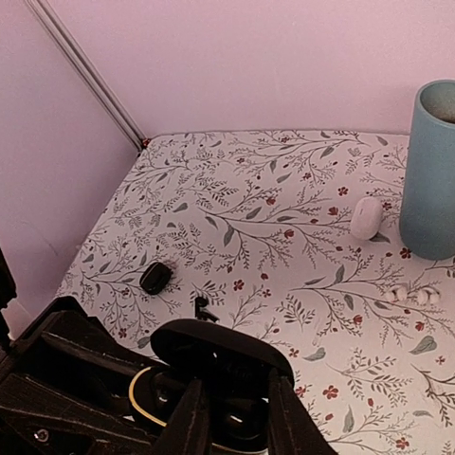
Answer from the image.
Is the tall matte blue cylindrical vase closer to the image's left edge than to its right edge?
No.
After a quarter turn to the right, which edge would the tall matte blue cylindrical vase be closer to, the top or bottom?
Bottom.
